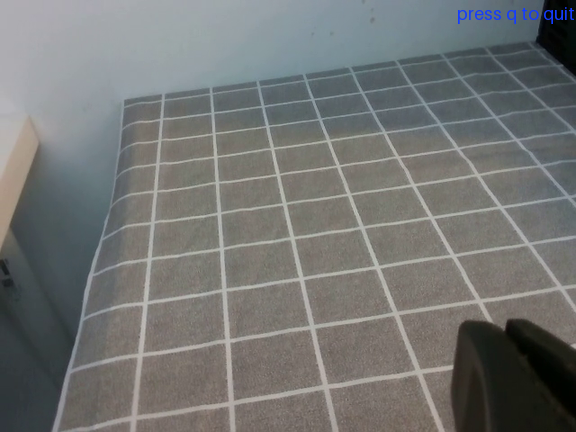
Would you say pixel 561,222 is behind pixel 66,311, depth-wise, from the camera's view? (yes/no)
no

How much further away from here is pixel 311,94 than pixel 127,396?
0.253 m

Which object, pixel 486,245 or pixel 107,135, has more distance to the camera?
pixel 107,135

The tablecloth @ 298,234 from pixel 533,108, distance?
0.264 m

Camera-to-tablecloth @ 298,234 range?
0.392 m

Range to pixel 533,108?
0.496 m

